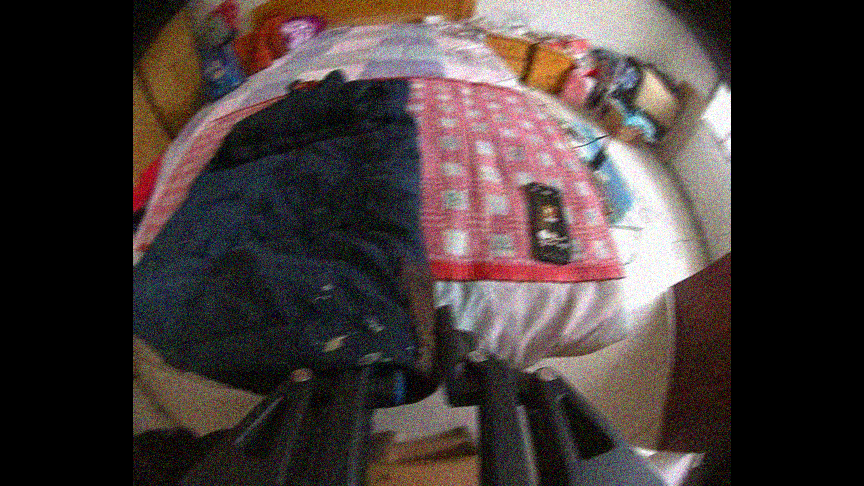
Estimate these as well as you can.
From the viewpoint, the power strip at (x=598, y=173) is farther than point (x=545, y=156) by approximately 0.146 meters.
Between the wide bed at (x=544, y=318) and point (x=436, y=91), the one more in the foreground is the wide bed at (x=544, y=318).
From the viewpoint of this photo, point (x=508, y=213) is 0.397 meters away.
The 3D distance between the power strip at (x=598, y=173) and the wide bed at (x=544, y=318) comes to 0.662 meters.
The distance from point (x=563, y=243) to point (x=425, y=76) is 0.714 meters.
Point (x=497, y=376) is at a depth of 0.063 meters.
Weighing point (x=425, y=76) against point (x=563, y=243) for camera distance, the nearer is point (x=563, y=243).
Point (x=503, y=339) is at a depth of 0.311 meters.
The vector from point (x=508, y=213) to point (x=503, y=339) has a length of 0.220 meters.
